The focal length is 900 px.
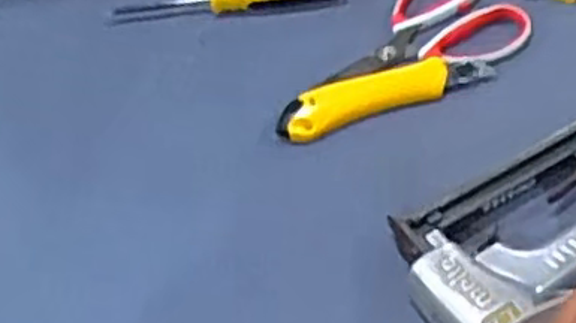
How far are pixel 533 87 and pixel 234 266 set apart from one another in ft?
0.895

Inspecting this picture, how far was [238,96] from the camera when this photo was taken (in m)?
0.727

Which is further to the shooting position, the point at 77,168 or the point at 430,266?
the point at 77,168

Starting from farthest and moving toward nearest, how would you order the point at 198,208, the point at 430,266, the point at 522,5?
the point at 522,5
the point at 198,208
the point at 430,266

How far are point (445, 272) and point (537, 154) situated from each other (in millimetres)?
129

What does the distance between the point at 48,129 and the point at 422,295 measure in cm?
35.3

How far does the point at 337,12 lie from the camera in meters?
0.768

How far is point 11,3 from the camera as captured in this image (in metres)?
0.814

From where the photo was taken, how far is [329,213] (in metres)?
0.655

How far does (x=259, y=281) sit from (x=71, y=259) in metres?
0.140

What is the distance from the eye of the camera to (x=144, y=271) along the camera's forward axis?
0.642m

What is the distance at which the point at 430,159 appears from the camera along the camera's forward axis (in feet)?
2.206

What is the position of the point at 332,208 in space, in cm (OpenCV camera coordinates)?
(3.3, 3.4, 65.7)

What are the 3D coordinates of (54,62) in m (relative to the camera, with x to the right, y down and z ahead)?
(-0.198, -0.085, 0.776)

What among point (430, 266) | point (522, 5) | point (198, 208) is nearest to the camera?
point (430, 266)

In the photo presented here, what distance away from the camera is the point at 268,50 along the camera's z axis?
29.39 inches

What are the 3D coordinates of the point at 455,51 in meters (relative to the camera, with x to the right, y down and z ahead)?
(0.134, -0.088, 0.716)

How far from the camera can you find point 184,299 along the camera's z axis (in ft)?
2.039

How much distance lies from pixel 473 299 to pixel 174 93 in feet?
1.033

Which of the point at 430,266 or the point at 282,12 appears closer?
the point at 430,266

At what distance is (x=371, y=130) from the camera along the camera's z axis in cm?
68.3

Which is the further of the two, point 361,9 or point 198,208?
point 361,9

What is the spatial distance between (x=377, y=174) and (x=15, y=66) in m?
0.336
